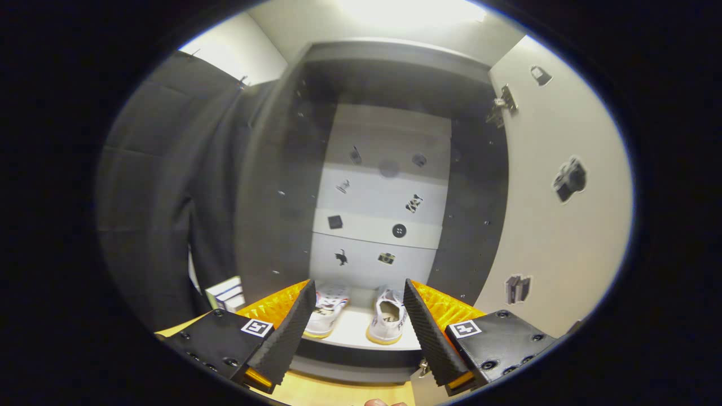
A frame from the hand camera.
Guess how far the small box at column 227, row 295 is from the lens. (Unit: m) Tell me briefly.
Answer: It's roughly 0.338 m from the lens.
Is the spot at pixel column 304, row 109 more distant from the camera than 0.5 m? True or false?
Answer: false
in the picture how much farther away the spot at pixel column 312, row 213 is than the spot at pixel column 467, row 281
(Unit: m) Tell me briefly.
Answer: It's 0.189 m farther away.
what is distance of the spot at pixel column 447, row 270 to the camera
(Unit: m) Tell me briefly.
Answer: It's 0.375 m away.
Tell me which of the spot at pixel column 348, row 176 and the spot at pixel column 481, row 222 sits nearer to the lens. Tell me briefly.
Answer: The spot at pixel column 481, row 222 is closest.
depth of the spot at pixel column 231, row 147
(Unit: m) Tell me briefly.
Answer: It's roughly 0.542 m from the lens.
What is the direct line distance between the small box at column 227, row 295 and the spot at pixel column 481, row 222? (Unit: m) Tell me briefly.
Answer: Looks like 0.625 m.
